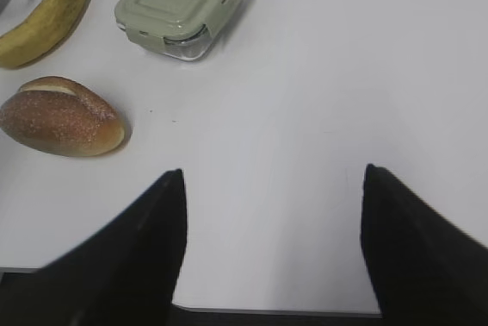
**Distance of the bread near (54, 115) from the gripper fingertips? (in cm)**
Roughly 29.9 centimeters.

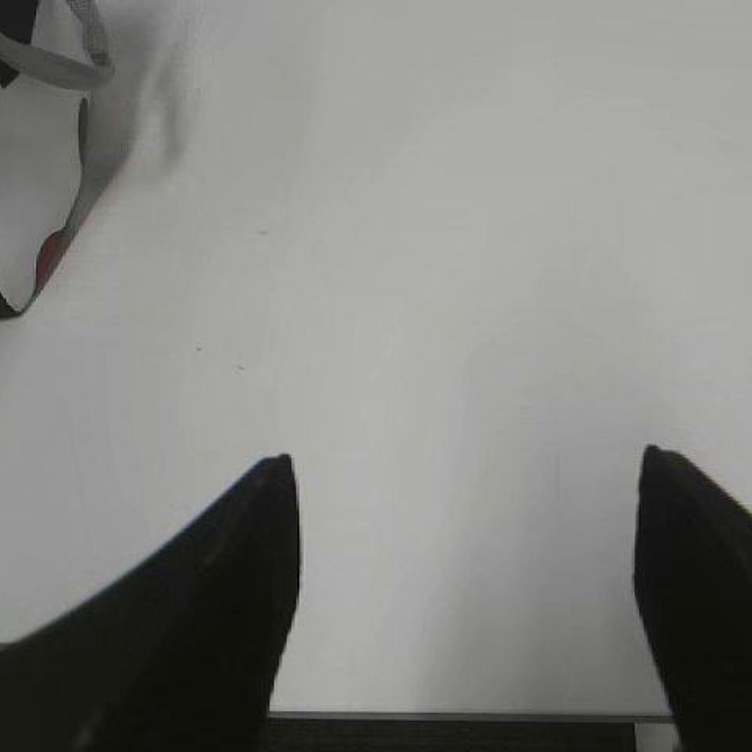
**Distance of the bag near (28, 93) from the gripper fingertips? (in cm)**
Roughly 40.0 centimeters.

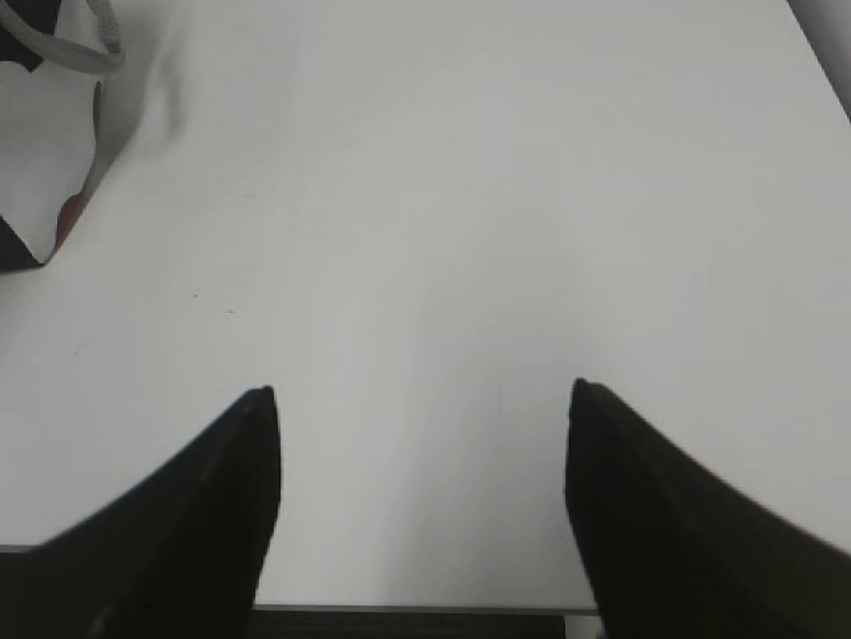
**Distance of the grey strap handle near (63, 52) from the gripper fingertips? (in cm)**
Roughly 37.7 centimeters.

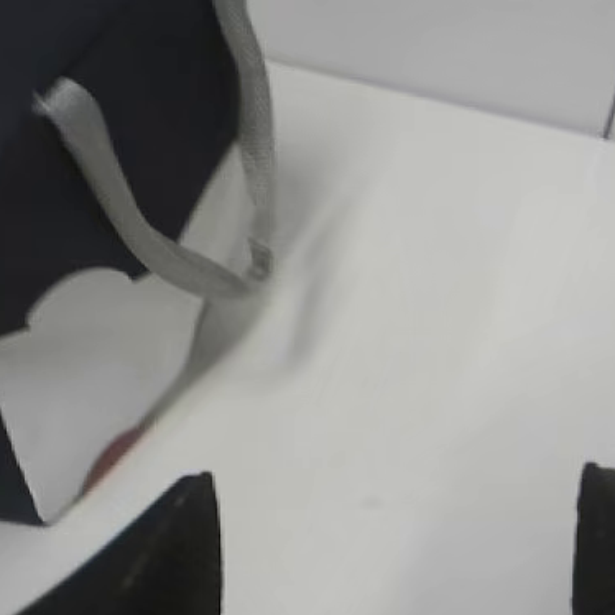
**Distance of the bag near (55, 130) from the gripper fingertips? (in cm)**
Roughly 18.7 centimeters.

